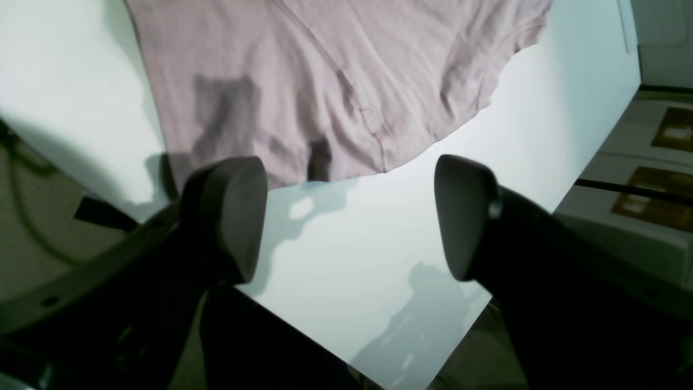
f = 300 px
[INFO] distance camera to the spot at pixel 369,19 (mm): 253
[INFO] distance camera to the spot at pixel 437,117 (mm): 340
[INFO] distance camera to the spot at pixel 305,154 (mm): 262
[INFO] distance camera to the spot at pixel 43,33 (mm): 157
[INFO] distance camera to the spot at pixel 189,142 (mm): 213
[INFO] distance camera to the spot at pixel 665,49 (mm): 570
